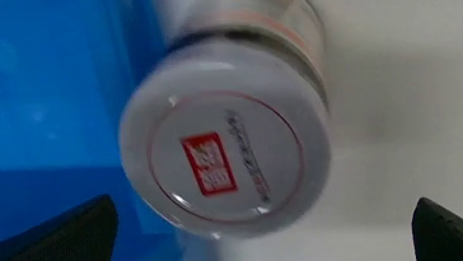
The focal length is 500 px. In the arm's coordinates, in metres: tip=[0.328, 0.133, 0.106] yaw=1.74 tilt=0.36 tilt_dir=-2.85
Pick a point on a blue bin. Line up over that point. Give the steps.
Blue bin: pixel (19, 35)
Where the gripper would land: (263, 207)
Gap right in the picture ~ -0.117 m
Gap up in the picture ~ 0.023 m
Picture right, in the arm's axes = (cos(yaw), sin(yaw)) = (cos(1.74), sin(1.74)) = (-0.168, 0.986)
Picture up, in the arm's axes = (-sin(yaw), cos(yaw)) = (-0.986, -0.168)
Move = gap right * picture right + gap up * picture up = -0.117 * (-0.168, 0.986) + 0.023 * (-0.986, -0.168) = (-0.003, -0.119) m
Target = tip + move = (0.328, 0.133) + (-0.003, -0.119) = (0.325, 0.014) m
Length of the move = sqrt((-0.003)**2 + (-0.119)**2) = 0.119 m
Lined up already (within 0.02 m)? 0.119 >= 0.02, so no
